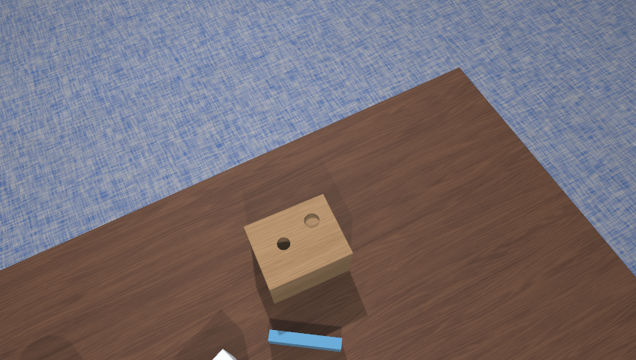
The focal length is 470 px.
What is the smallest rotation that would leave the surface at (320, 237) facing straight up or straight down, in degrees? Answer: 0 degrees
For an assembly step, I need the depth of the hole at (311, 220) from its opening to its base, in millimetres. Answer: 5 mm
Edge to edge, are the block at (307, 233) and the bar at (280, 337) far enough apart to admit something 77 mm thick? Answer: No
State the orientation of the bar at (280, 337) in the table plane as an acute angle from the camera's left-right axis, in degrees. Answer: 6 degrees
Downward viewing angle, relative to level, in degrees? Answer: 63 degrees
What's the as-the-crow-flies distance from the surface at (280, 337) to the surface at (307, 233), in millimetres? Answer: 129 mm
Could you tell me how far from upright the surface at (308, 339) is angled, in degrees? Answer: 90 degrees
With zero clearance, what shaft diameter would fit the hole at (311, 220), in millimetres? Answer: 19 mm
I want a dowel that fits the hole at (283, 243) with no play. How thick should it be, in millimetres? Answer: 16 mm
